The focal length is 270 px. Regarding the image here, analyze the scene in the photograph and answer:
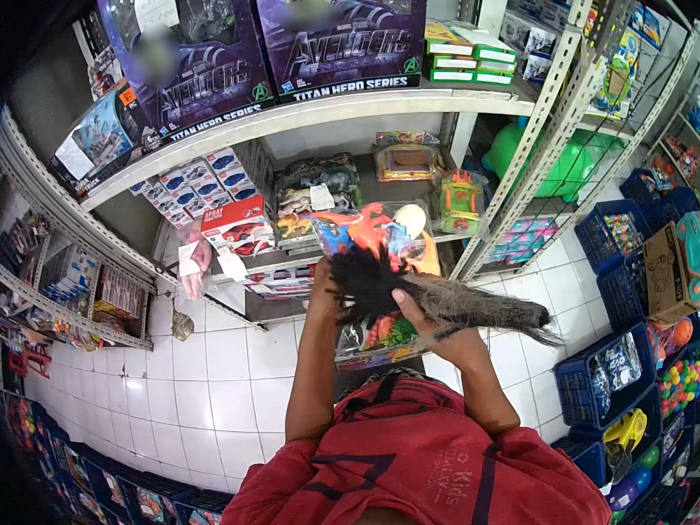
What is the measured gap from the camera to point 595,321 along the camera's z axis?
119.9cm

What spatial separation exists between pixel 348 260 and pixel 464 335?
16.4cm

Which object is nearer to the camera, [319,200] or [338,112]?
[338,112]

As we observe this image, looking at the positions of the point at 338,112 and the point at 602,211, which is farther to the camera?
the point at 602,211

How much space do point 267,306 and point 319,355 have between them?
3.401 ft

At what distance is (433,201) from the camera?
0.755 m

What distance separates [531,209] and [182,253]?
3.923ft

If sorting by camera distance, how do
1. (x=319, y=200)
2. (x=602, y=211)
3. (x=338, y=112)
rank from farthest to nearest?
(x=602, y=211)
(x=319, y=200)
(x=338, y=112)

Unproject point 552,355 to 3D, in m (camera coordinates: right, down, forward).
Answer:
(1.146, 0.554, 1.158)

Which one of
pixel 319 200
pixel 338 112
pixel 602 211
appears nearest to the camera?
pixel 338 112

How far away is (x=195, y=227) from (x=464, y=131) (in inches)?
38.61

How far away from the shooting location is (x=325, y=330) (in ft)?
1.119

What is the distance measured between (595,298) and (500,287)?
0.805 meters

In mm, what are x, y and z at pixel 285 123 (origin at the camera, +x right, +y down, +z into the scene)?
(-96, -194, 336)

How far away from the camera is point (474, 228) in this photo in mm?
669

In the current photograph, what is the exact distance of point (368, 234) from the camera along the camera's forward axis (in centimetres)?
34.3

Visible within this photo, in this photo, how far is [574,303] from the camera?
1.303 meters

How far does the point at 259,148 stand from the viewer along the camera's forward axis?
0.792 m

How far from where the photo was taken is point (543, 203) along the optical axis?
0.771 metres

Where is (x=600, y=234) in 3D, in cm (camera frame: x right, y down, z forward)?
(167.8, -19.3, 121.7)

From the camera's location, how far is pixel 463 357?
23.8cm

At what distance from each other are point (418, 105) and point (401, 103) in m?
0.026
